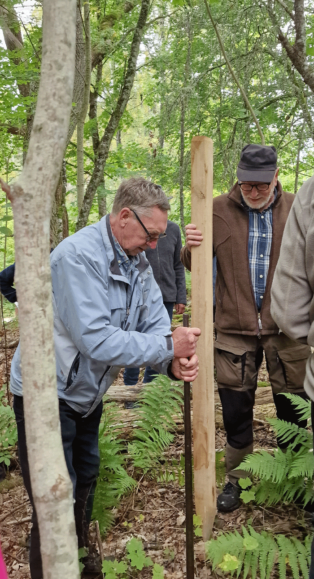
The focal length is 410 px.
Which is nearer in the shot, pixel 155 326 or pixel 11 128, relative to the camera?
pixel 155 326

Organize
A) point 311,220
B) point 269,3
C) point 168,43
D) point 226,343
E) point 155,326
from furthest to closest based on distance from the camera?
point 168,43 → point 269,3 → point 226,343 → point 155,326 → point 311,220

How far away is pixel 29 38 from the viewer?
18.8ft

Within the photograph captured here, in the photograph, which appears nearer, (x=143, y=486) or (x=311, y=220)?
(x=311, y=220)

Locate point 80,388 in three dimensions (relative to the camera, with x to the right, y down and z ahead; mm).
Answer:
(-416, 536, 2232)

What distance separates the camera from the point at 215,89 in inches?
264

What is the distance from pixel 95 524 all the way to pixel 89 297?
187 cm

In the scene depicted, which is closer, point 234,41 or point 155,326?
point 155,326

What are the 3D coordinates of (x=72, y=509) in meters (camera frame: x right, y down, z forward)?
(-0.20, 0.53, 0.99)

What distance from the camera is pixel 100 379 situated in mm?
2312

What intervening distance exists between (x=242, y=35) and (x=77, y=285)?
558cm

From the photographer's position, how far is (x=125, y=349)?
6.82 ft

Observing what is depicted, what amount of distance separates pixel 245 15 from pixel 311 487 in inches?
232

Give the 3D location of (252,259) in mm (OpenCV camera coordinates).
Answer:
(724, -226, 3115)

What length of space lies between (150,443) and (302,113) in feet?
17.3

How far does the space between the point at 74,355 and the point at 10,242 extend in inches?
380

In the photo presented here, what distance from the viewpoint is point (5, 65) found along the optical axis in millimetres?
5648

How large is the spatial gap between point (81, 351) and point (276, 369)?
168 centimetres

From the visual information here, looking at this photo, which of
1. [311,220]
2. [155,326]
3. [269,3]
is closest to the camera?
[311,220]

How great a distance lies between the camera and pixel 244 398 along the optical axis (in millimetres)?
3156

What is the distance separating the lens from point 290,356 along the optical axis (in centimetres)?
304

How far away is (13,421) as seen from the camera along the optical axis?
360cm

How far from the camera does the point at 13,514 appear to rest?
331 cm
